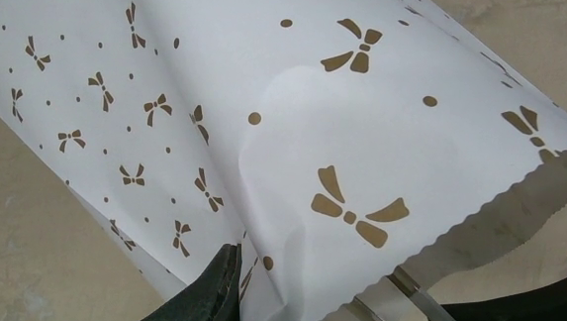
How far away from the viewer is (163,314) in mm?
82

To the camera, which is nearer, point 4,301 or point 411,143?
point 411,143

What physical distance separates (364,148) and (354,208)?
0.016 meters

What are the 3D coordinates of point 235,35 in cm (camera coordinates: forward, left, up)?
(13.2, 1.5, 3.8)

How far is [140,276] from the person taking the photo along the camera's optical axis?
35.0 centimetres

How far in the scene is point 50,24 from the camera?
0.691 feet

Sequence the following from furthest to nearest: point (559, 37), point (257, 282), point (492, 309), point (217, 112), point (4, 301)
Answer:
point (559, 37)
point (4, 301)
point (492, 309)
point (217, 112)
point (257, 282)

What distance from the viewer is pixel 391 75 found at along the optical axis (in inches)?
4.59

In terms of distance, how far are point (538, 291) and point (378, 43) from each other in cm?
13.5

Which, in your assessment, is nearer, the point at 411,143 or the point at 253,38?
the point at 411,143

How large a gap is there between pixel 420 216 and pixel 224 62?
0.234 ft

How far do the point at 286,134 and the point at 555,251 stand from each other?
0.345 meters

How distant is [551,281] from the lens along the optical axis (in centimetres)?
35.7

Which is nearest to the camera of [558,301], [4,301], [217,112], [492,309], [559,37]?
[217,112]

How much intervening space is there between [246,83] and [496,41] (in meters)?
0.328

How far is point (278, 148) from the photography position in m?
0.114

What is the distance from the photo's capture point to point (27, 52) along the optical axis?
0.222 meters

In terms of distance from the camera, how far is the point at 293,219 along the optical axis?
0.106 m

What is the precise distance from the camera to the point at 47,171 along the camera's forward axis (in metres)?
0.355

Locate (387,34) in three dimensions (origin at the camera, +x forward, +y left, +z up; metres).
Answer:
(0.125, -0.030, 0.036)

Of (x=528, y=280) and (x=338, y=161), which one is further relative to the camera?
(x=528, y=280)

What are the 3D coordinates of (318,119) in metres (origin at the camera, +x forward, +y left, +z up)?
(0.115, -0.009, 0.011)
